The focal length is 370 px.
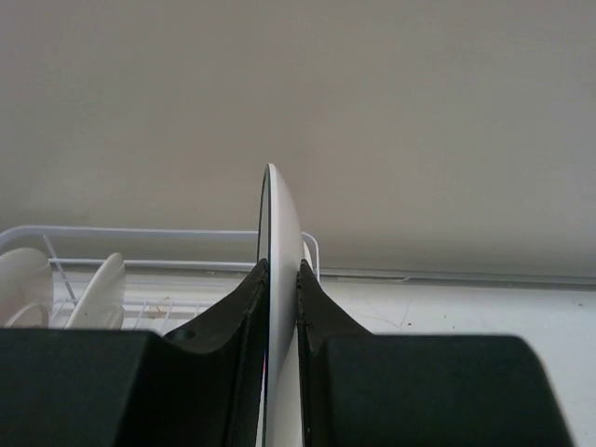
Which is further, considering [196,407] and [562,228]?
[562,228]

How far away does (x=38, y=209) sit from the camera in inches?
17.42

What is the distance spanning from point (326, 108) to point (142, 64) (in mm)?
174

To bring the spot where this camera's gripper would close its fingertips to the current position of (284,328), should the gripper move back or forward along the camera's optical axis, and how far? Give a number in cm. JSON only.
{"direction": "back", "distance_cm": 3.2}

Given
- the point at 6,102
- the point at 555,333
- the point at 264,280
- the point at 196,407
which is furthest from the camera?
the point at 555,333

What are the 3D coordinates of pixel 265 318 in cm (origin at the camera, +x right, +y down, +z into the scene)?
(-1.1, 2.9, 11.8)

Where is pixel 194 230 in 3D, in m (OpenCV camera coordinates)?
(-0.129, 0.002, 0.453)

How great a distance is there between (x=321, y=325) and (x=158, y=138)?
35.0 cm

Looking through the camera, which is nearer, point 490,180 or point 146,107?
point 146,107

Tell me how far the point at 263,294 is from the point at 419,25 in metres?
0.293

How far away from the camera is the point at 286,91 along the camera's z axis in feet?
1.124

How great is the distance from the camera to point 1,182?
420mm

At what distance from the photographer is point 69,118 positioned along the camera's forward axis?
1.204ft

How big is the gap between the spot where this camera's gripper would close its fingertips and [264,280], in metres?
0.029

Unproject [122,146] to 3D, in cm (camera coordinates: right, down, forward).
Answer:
(-18.7, -8.7, 38.4)

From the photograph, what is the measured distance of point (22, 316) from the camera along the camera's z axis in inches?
11.06

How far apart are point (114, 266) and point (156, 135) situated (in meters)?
0.156

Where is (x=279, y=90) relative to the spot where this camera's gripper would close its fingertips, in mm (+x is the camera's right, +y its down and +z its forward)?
(-11, -147, 193)

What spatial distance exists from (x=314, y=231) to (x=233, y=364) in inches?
15.21

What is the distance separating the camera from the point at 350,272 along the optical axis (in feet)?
1.558

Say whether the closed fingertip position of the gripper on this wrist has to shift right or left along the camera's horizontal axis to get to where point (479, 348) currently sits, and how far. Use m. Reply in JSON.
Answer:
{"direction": "right", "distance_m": 0.023}

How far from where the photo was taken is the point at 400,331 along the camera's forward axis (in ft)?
1.341

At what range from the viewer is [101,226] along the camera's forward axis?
45.5 centimetres

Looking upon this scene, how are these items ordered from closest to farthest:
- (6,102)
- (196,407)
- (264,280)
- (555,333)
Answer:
(196,407)
(264,280)
(6,102)
(555,333)

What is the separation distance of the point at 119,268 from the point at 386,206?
284 millimetres

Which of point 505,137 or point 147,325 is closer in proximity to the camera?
point 505,137

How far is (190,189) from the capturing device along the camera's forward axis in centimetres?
41.6
